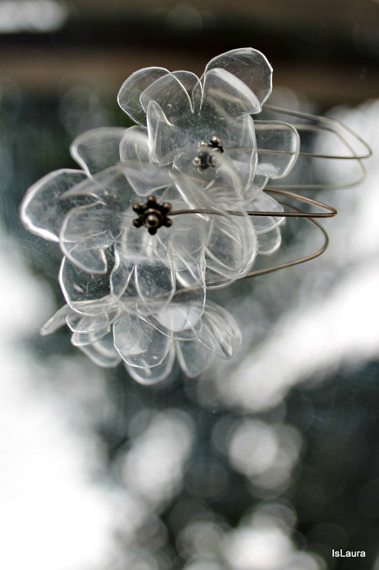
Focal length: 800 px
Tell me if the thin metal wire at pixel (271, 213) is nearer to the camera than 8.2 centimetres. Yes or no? no
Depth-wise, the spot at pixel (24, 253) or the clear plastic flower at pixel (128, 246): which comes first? the clear plastic flower at pixel (128, 246)
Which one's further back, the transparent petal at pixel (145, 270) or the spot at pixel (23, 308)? the spot at pixel (23, 308)
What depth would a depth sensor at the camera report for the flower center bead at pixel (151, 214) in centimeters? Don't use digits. fourteen centimetres
